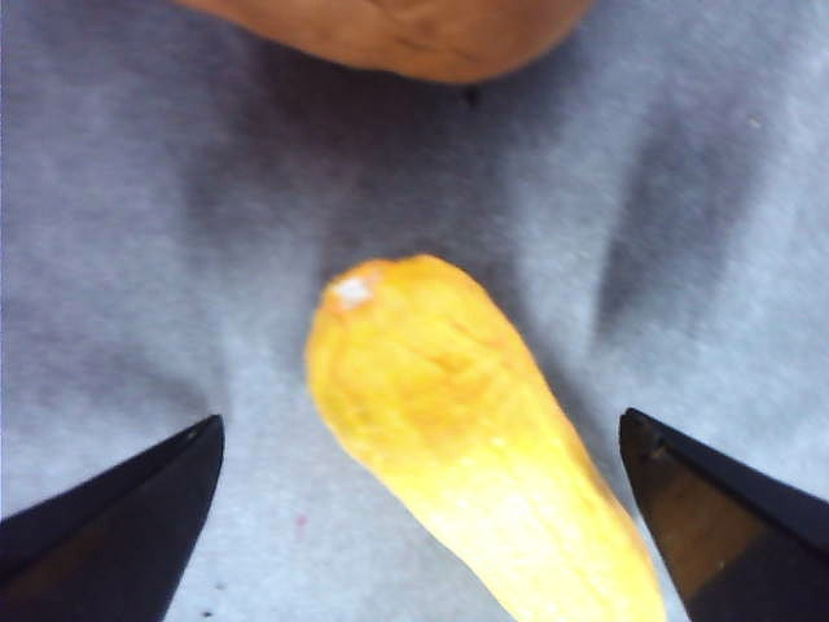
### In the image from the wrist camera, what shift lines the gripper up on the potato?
left by 0.003 m, up by 0.079 m

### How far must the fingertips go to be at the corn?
around 0.030 m

